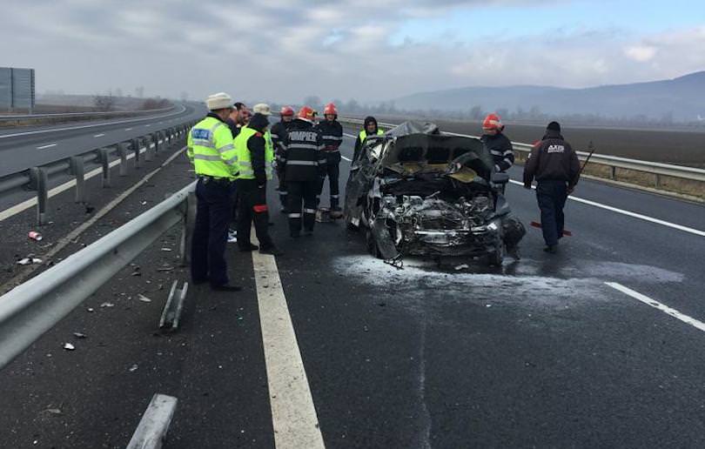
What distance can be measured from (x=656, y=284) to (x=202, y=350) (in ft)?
15.4

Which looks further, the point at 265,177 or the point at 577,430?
the point at 265,177

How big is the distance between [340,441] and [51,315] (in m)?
1.54

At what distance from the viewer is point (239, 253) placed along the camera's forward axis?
274 inches

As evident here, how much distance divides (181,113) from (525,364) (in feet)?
240

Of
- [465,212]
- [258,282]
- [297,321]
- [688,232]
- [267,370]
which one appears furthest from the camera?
[688,232]

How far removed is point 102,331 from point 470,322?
294 cm

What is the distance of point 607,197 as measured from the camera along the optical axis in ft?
41.2

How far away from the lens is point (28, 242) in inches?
273

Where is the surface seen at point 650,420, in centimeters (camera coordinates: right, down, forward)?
(169, 111, 316)

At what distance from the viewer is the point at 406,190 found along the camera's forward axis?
23.8ft

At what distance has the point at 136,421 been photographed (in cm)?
300

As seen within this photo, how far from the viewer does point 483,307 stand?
5.08 metres

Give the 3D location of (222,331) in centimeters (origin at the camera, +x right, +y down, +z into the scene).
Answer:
(-101, 83, 434)

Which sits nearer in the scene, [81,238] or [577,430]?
[577,430]

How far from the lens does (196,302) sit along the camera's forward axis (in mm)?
5039

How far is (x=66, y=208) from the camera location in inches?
365

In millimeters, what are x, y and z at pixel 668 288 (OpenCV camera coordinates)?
(3274, 662, 5777)

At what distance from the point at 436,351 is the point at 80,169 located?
7.57 m

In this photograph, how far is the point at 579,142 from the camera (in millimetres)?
50406

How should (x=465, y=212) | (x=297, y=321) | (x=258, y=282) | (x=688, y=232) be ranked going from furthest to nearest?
(x=688, y=232)
(x=465, y=212)
(x=258, y=282)
(x=297, y=321)

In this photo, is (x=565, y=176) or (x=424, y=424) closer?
(x=424, y=424)

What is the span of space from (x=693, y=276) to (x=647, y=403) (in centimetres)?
356
